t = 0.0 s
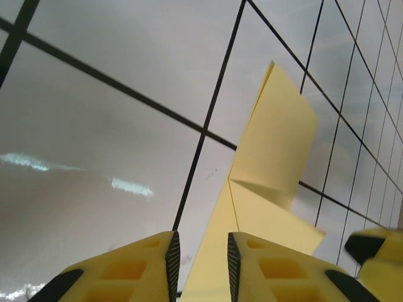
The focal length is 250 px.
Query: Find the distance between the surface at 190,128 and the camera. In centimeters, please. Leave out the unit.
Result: 14.7
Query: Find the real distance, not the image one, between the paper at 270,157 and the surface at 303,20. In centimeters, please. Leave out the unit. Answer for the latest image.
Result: 13.1
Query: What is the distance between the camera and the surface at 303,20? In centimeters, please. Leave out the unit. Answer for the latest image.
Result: 22.4
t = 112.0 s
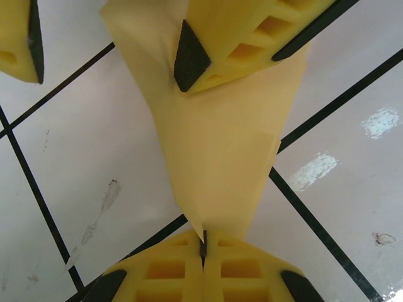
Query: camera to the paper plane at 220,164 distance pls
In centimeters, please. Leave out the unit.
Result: 10.8
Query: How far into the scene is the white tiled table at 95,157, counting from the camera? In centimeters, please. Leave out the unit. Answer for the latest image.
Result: 12.5
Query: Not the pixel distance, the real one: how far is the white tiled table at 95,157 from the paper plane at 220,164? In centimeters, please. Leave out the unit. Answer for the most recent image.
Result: 6.4
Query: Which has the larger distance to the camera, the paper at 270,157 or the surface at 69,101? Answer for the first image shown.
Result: paper at 270,157
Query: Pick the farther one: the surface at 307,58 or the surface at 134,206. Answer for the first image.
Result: surface at 307,58
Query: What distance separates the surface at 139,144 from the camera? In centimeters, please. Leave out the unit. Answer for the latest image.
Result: 12.1
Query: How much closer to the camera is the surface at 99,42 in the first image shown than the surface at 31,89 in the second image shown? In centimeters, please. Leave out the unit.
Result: 3.4
